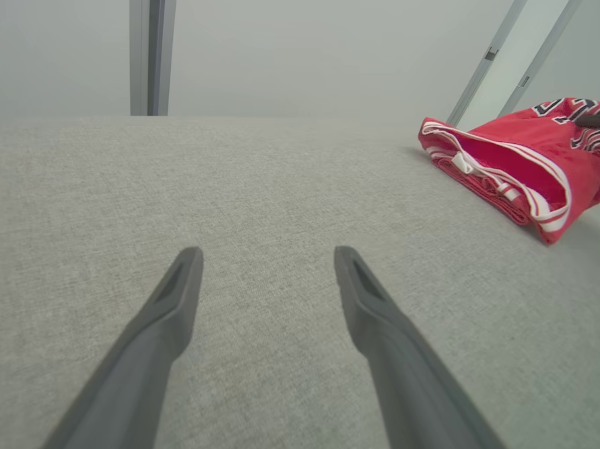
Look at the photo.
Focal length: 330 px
[request] Distance from camera to pixel column 500, row 28 minus distance to pixel column 527, row 413: what is it? [centimetres] Just the number.
[reply] 81.5
[request] Given pixel column 131, row 42 and pixel column 112, row 383, return the one farther from the camera.
[reply] pixel column 131, row 42
[request] Work out how far pixel column 515, row 288 is from the camera's viewpoint. [centimetres] Just the number.
[reply] 23.0
[request] Quick one: depth of pixel column 524, row 277? [centimetres] Just the number.
[reply] 24.3
[request] Say how far pixel column 527, row 413 is from pixel column 524, row 277. [centimetres] Just the number.
[reply] 11.1
